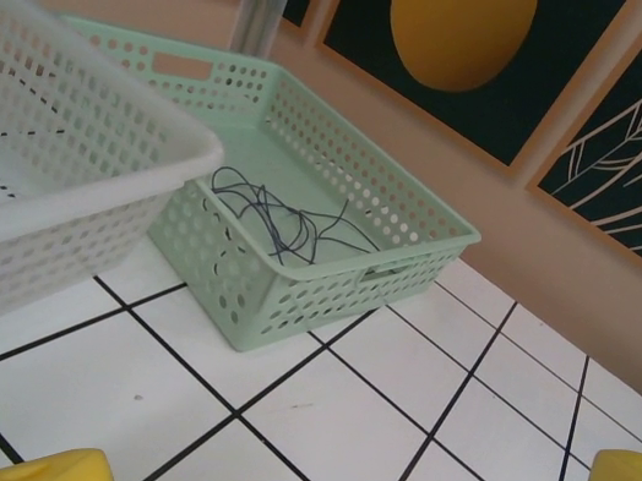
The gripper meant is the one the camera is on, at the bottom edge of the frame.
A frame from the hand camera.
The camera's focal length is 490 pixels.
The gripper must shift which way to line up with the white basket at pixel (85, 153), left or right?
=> Left.
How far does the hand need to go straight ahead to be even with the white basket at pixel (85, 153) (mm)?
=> Something like 266 millimeters.
